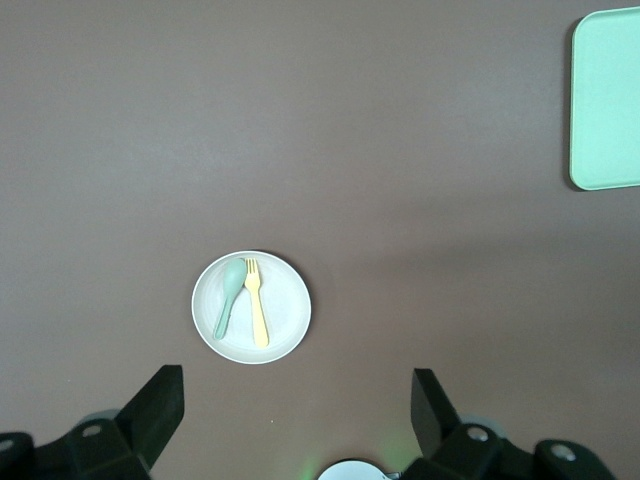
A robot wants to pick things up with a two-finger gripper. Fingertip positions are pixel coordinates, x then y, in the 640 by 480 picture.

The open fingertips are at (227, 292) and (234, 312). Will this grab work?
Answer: No

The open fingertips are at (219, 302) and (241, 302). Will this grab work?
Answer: Yes

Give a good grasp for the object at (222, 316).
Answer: [[240, 304], [270, 307]]

